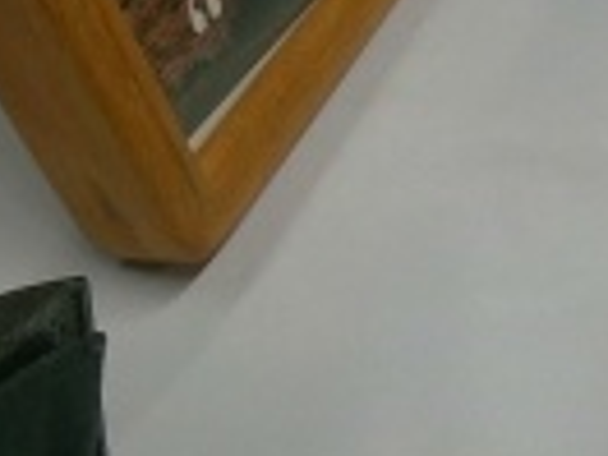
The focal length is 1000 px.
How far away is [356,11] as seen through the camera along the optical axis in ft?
0.688

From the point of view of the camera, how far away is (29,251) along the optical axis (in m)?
0.180

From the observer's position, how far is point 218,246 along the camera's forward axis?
171 millimetres

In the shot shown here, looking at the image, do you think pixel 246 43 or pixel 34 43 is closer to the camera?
pixel 34 43

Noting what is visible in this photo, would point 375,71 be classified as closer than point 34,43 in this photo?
No

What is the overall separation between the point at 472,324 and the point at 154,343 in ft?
0.175

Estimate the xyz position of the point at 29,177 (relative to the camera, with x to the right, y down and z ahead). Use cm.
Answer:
(-4.9, -0.9, 19.2)

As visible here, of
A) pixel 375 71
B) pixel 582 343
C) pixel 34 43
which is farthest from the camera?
pixel 375 71

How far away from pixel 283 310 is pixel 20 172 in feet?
0.188

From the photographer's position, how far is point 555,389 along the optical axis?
162 millimetres

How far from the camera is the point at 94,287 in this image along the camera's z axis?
0.573 feet

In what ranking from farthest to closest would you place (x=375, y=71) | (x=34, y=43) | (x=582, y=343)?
(x=375, y=71)
(x=582, y=343)
(x=34, y=43)

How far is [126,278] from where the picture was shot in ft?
0.578

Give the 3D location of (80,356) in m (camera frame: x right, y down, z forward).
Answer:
(-0.019, 0.011, 0.087)

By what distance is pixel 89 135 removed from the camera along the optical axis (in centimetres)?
15.4

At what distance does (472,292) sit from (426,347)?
1.6cm

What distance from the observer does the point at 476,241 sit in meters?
0.185

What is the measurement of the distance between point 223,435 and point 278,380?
0.013m

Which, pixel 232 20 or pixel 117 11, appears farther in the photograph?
pixel 232 20

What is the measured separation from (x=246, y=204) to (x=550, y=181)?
0.204 feet

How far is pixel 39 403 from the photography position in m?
0.081

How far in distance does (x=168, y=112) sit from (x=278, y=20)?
4.2cm

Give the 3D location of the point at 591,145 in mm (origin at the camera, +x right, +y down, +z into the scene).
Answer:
(61, -17, 206)
